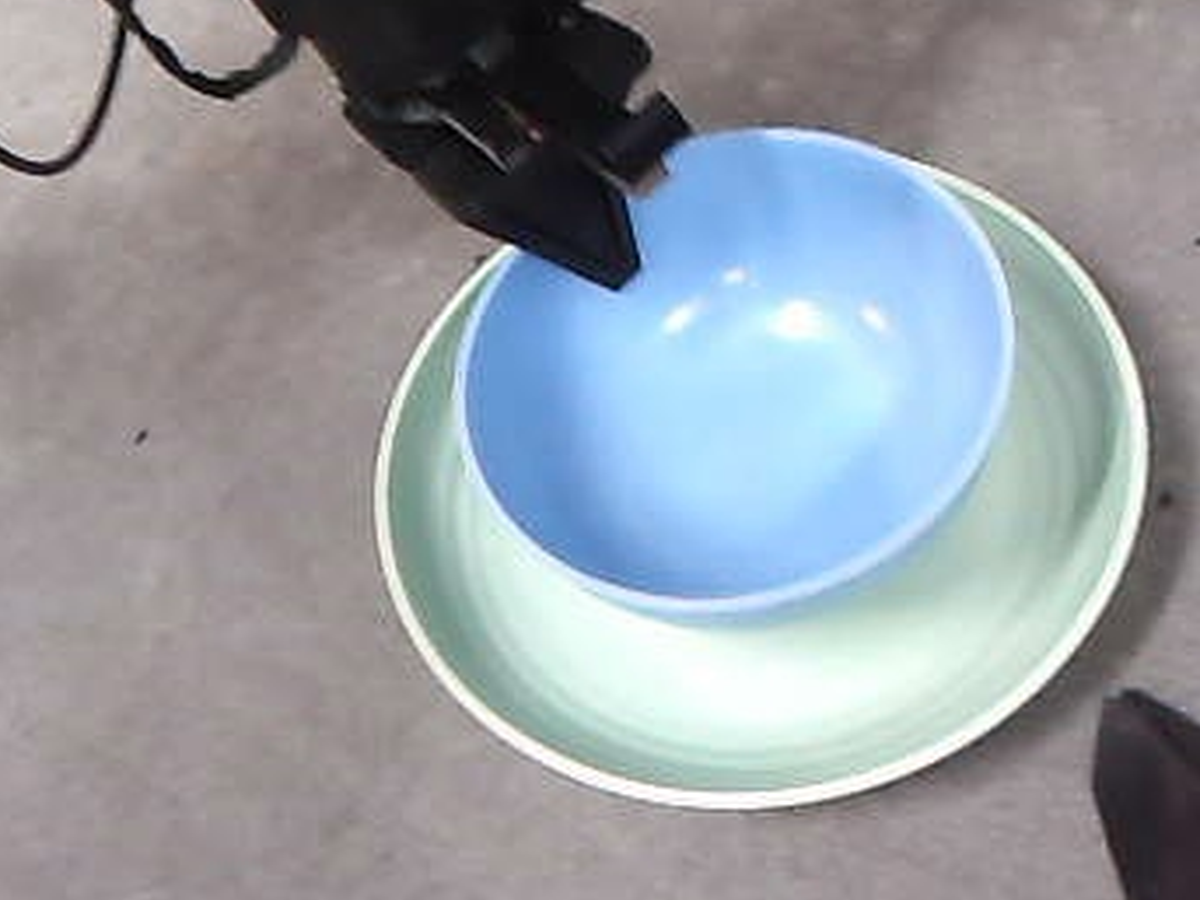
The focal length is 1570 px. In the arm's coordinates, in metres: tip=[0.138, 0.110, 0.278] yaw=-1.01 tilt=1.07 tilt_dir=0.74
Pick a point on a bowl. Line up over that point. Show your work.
Bowl: pixel (736, 372)
Spot straight below the gripper: below the image
Offset right in the image ≈ -0.013 m
Offset up in the image ≈ 0.220 m
Image right, in the arm's axes = (cos(yaw), sin(yaw)) = (cos(-1.01), sin(-1.01)) = (0.532, -0.847)
Image up, in the arm's axes = (-sin(yaw), cos(yaw)) = (0.847, 0.532)
Move = offset right × image right + offset up × image up = -0.013 × (0.532, -0.847) + 0.220 × (0.847, 0.532) = (0.179, 0.128) m
New position = tip + move = (0.138, 0.110) + (0.179, 0.128) = (0.317, 0.238) m
Distance to move = √(0.179² + 0.128²) = 0.220 m
Lined up before the move (within 0.02 m)? 0.220 ≥ 0.02, so no
